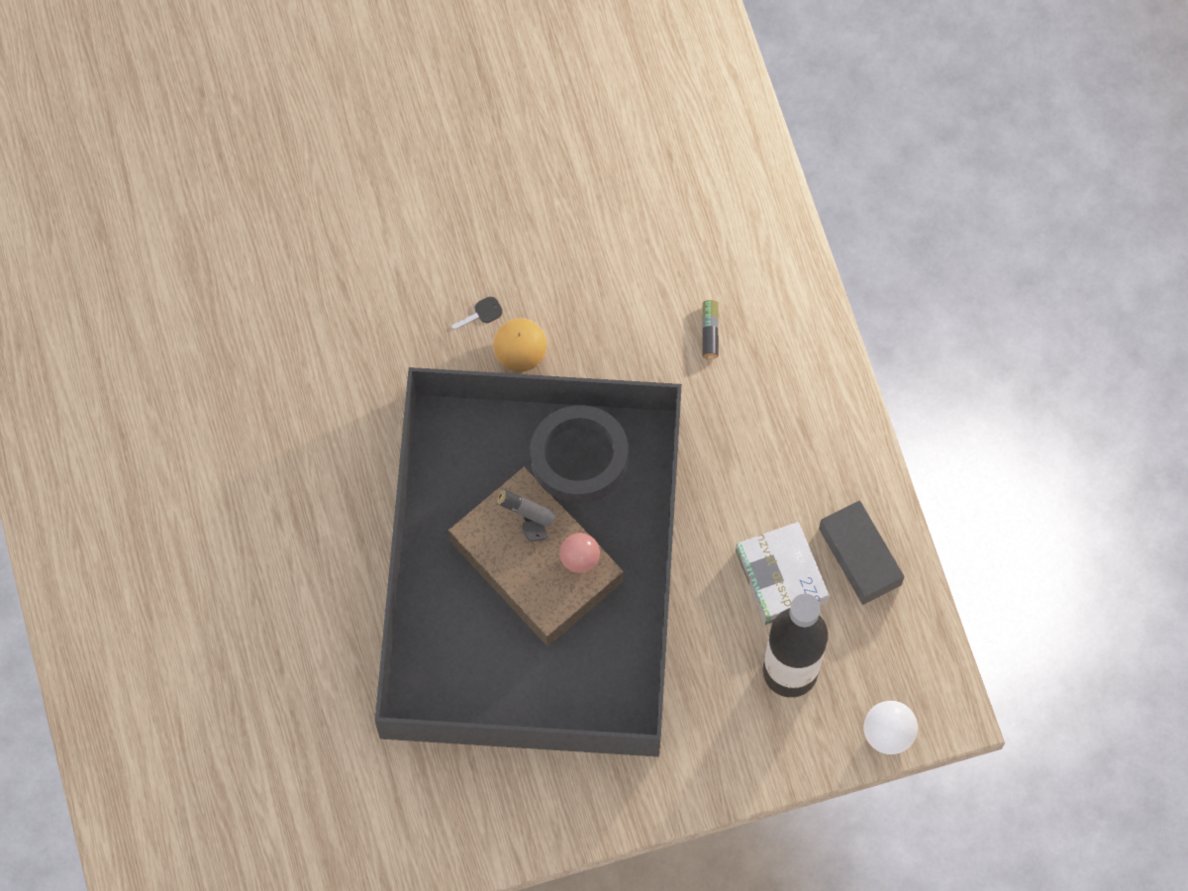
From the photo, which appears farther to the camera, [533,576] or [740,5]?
[740,5]

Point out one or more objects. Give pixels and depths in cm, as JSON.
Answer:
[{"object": "ball", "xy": [890, 727], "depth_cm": 297.9}, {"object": "battery", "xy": [710, 329], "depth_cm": 317.8}]

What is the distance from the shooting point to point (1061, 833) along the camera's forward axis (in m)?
3.839

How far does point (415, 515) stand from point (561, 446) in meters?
0.180

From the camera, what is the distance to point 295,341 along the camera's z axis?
319.3 cm

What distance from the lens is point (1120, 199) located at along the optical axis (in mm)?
4169

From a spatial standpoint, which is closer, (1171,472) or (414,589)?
(414,589)

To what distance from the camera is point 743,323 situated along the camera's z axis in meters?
3.201

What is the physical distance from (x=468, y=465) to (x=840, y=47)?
4.521 feet

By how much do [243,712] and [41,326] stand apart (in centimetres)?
51.4

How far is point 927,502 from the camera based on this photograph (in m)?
4.005

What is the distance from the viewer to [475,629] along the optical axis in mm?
3072

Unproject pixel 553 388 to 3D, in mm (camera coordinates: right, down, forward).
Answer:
(-44, -63, 3121)

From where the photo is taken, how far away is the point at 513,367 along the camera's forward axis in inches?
123.93

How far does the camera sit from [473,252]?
3231 mm

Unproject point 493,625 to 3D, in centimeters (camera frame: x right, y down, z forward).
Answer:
(-10.9, 19.5, 307.4)

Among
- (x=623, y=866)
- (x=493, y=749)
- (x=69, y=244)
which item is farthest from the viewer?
(x=623, y=866)

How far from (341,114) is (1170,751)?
1472 mm
